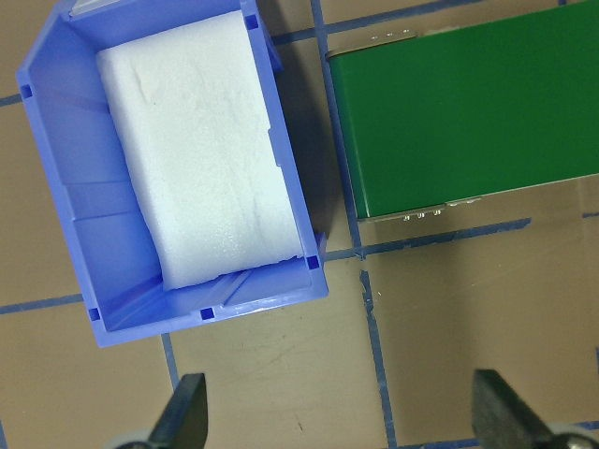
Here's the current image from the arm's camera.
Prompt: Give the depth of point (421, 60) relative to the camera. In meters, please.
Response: about 0.382 meters

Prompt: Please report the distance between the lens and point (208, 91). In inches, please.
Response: about 17.3 inches

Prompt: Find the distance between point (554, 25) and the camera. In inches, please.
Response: about 14.7 inches

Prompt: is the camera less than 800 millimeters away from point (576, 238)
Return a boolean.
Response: true

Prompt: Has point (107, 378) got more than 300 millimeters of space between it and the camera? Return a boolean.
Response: true

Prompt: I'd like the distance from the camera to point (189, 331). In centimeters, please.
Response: about 50.5 centimeters

